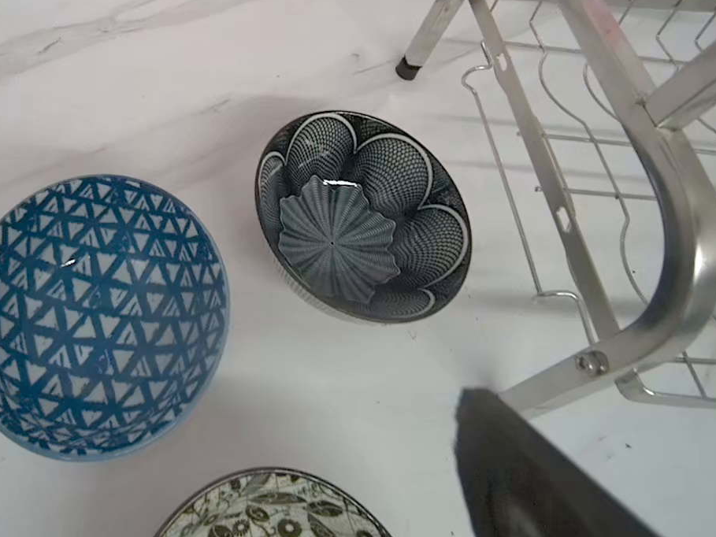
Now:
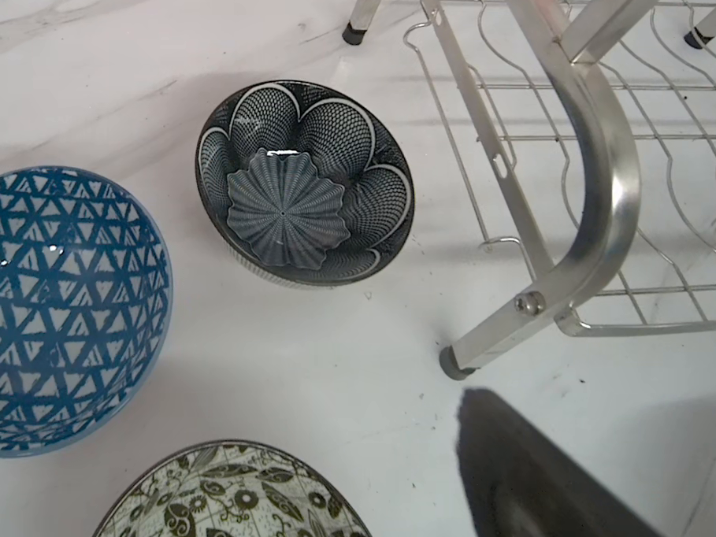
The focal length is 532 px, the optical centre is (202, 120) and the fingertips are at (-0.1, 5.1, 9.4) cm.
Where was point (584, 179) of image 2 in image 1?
[662, 244]
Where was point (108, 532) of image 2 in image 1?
out of view
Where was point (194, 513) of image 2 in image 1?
out of view
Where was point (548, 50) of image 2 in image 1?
[631, 111]
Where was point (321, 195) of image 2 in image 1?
[371, 229]
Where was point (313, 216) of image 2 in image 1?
[363, 249]
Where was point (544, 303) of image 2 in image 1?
[607, 365]
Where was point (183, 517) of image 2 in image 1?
out of view
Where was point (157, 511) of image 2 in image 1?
[203, 531]
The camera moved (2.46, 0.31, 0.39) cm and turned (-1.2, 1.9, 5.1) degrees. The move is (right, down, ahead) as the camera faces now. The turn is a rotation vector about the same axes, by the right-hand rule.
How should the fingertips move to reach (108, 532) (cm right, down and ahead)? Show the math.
Same point in image 1: out of view, so can't triangulate
Depth by eye ≈ 18.8 cm
Right of the camera ≈ -3.3 cm
Down from the camera ≈ 13.7 cm
From the fingertips = (right, down, depth) - fingertips = (-3.3, 13.7, 18.8) - (-0.1, 5.1, 9.4) = (-3.2, 8.6, 9.4) cm
Between the fingers? no
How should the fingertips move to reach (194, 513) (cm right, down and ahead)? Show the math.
Same point in image 1: out of view, so can't triangulate
Depth by eye ≈ 22.1 cm
Right of the camera ≈ -0.3 cm
Down from the camera ≈ 15.3 cm
From the fingertips = (right, down, depth) - fingertips = (-0.3, 15.3, 22.1) - (-0.1, 5.1, 9.4) = (-0.2, 10.2, 12.7) cm
Between the fingers? no
